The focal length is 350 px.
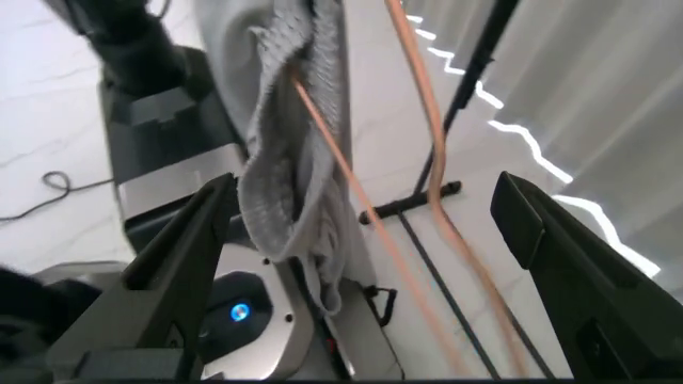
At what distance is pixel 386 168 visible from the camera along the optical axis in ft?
4.30

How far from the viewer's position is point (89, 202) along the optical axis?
1.10m

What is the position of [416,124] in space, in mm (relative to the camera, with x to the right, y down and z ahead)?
(329, -286, 1452)

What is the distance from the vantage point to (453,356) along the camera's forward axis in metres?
0.95

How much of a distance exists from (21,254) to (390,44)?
5.600 feet

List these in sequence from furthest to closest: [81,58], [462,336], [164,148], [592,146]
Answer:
1. [81,58]
2. [592,146]
3. [462,336]
4. [164,148]

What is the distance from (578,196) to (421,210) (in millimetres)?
595

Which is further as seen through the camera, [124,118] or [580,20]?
[580,20]

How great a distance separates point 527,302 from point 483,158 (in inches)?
22.47

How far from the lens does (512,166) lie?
1344 millimetres

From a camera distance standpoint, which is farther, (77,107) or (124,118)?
(77,107)

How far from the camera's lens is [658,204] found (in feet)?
3.41

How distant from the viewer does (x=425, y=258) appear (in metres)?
1.11

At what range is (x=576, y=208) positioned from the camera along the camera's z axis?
1248mm

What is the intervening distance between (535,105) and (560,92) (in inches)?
4.49

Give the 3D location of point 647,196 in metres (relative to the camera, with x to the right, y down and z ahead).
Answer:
(0.976, 0.015, 1.072)

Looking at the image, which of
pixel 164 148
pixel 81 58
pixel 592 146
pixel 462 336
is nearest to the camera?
pixel 164 148

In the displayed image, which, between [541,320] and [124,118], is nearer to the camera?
[124,118]

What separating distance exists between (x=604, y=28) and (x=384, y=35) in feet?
3.28

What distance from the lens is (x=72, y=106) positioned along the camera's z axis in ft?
4.35

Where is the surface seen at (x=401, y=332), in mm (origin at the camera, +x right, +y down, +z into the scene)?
(180, 397, 976)

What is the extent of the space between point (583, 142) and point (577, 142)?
18 mm

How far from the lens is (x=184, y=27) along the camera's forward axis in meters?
1.66
